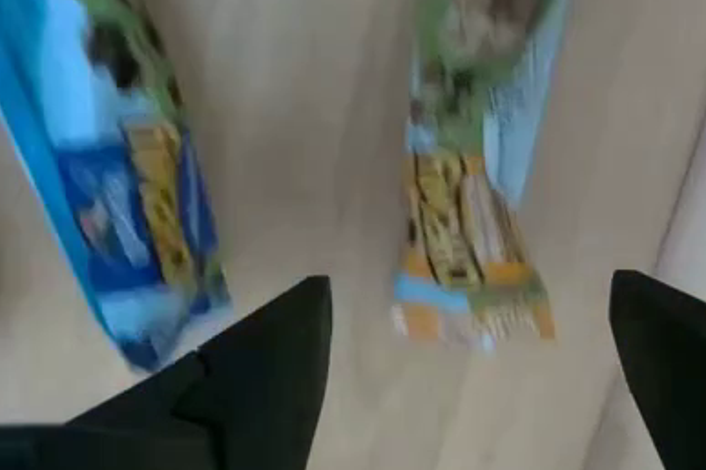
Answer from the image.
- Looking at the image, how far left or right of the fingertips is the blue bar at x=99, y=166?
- 6.9 centimeters to the left
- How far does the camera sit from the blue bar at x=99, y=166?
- About 11.0 centimeters
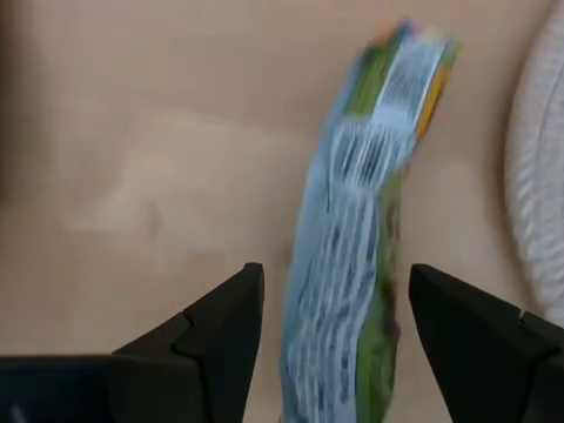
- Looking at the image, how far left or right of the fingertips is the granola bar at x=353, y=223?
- 0.3 centimeters to the right
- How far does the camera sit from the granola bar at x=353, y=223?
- About 9.6 centimeters
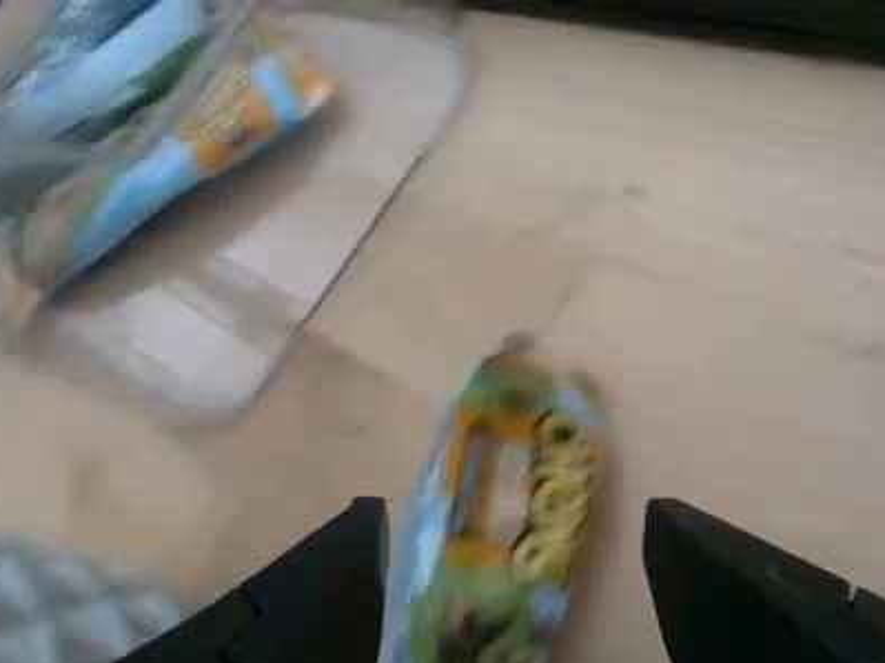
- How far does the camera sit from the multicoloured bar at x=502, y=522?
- About 14.0 centimeters
